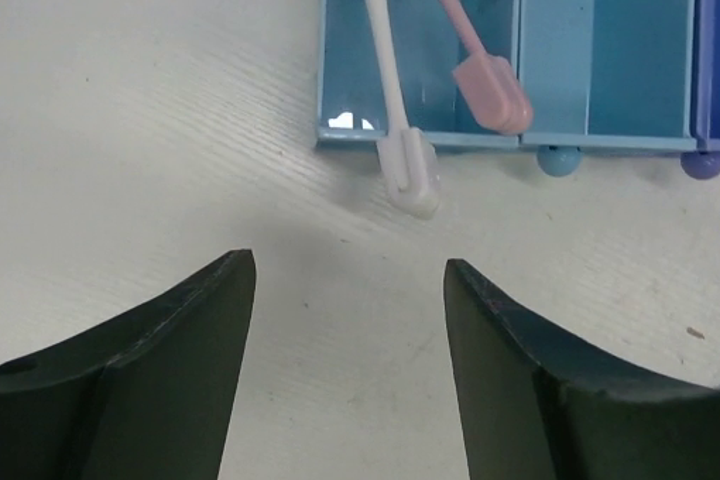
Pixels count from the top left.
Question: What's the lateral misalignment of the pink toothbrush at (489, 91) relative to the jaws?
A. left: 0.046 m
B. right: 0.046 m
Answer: B.

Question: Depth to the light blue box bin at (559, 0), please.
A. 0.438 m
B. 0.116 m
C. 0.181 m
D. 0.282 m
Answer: D.

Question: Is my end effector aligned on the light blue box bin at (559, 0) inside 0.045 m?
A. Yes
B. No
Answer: B.

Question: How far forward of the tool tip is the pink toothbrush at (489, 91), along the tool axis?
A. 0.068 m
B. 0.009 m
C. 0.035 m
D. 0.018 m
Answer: A.

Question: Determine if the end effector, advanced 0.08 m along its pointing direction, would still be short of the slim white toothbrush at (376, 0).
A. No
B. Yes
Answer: B.

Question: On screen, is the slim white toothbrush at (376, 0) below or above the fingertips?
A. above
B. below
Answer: A.

